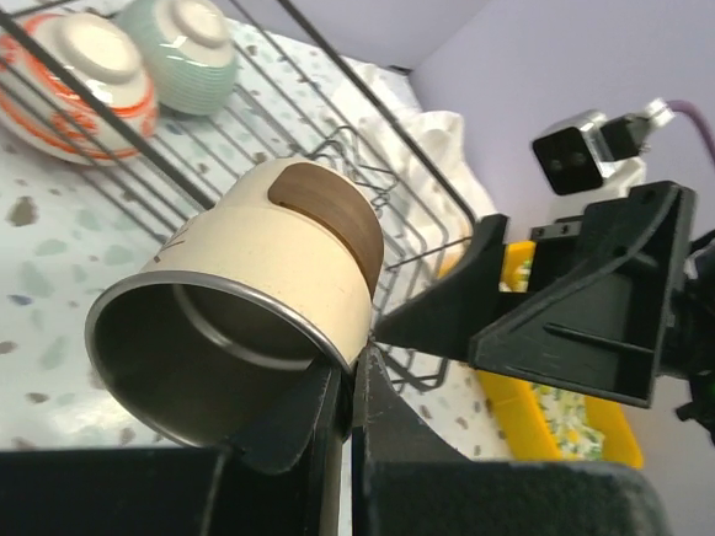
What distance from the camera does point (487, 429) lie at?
57.1cm

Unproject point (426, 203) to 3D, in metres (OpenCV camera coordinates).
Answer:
(0.092, -0.086, 0.638)

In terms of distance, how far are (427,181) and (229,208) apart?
515mm

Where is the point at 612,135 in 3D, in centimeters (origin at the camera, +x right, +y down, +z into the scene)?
(14.3, -7.4, 26.3)

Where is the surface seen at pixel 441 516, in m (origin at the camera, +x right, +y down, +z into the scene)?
(0.005, 0.016, 0.030)

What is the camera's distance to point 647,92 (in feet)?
2.148

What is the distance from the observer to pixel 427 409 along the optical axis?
51.5 centimetres

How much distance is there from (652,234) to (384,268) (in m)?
0.375

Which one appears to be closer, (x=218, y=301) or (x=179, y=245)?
(x=179, y=245)

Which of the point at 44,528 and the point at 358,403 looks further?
the point at 358,403

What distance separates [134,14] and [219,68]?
0.074 m

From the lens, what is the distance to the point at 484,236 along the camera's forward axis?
0.309 meters

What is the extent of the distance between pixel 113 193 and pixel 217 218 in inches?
11.39

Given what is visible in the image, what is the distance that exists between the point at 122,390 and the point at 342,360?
0.240 ft

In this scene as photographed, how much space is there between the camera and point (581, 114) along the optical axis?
27.7 cm

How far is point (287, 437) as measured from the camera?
8.1cm

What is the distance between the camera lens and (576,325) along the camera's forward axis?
199 mm

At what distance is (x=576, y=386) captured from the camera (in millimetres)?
195

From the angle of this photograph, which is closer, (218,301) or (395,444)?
(395,444)

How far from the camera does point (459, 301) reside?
289 mm

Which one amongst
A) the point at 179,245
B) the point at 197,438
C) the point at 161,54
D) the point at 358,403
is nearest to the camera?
the point at 358,403

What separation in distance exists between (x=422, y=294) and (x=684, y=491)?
0.667m

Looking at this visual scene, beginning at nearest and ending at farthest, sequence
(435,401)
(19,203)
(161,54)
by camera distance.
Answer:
1. (19,203)
2. (161,54)
3. (435,401)
